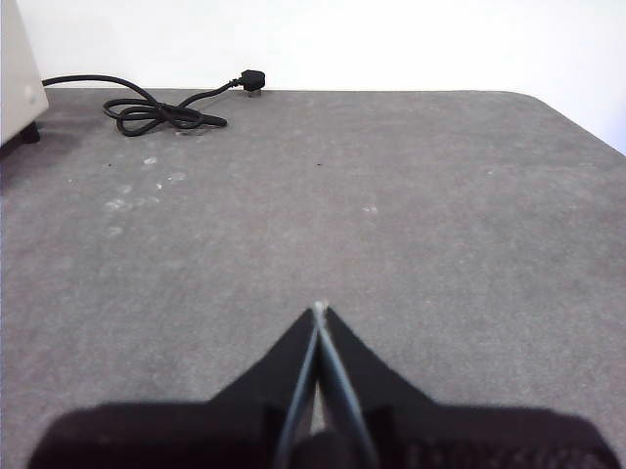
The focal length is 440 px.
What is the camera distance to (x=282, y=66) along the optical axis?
695 mm

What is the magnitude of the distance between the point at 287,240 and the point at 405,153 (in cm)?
22.4

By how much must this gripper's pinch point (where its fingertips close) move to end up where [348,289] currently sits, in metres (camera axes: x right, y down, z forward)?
(0.020, 0.015, 0.184)

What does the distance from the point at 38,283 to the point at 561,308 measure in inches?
14.40

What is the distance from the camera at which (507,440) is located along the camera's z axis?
0.053 m

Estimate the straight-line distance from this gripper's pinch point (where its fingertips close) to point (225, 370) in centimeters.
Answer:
14.4

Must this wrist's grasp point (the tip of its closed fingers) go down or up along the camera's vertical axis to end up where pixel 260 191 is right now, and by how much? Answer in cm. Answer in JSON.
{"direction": "up", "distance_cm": 6.8}

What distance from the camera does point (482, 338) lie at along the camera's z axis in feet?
0.925

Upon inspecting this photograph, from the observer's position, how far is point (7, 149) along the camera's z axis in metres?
0.496

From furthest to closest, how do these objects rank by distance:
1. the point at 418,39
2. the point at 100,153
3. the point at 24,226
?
the point at 418,39 → the point at 100,153 → the point at 24,226

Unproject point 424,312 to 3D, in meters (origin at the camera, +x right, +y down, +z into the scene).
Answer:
(0.070, 0.054, 0.300)

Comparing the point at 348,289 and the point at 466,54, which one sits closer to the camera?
the point at 348,289

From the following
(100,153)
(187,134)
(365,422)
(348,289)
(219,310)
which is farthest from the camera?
(187,134)

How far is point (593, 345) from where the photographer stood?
28.0 cm

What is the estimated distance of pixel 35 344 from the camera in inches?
10.49

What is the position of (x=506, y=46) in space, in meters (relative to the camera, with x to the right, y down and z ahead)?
(0.287, -0.290, 0.686)

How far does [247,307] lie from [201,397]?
72 millimetres

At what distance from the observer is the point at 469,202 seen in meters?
0.427

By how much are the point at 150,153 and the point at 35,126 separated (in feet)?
0.486

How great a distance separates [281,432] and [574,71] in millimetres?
814

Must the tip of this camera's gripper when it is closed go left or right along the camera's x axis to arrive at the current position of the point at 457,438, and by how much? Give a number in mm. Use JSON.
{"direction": "right", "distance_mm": 16}

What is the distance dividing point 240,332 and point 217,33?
53.8 centimetres

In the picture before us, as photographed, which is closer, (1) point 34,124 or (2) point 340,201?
(2) point 340,201

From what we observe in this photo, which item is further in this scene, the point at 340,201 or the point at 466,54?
the point at 466,54

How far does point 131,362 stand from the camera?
10.15 inches

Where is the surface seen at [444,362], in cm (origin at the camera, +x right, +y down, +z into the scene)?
(7.4, 7.8, 26.6)

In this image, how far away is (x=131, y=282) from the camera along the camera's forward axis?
31.6 centimetres
